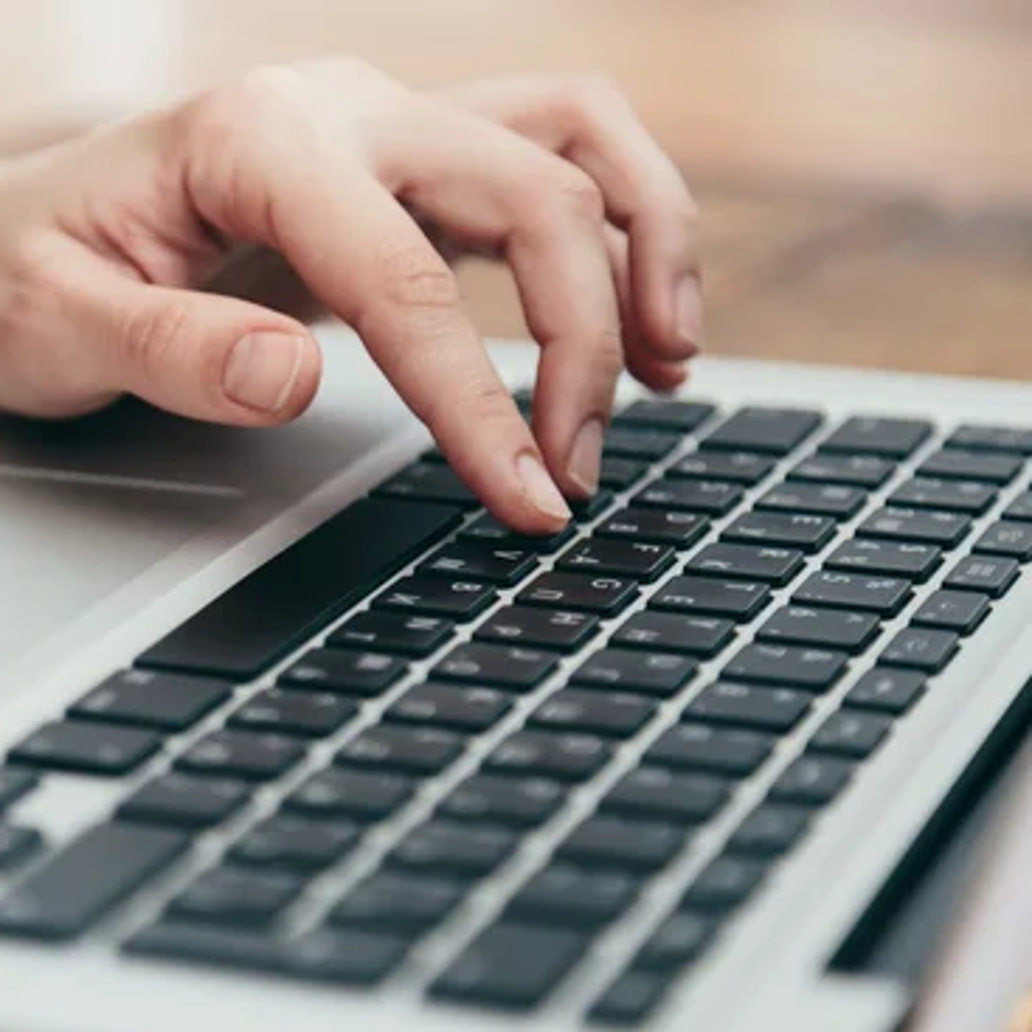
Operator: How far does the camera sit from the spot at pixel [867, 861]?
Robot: 46.4cm
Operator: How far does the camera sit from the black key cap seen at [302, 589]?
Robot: 57.8cm
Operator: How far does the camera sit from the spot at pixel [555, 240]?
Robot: 67.0cm
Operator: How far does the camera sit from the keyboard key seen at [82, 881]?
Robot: 46.3cm
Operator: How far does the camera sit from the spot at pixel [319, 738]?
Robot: 50.7cm
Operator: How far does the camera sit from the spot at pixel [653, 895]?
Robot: 45.8cm
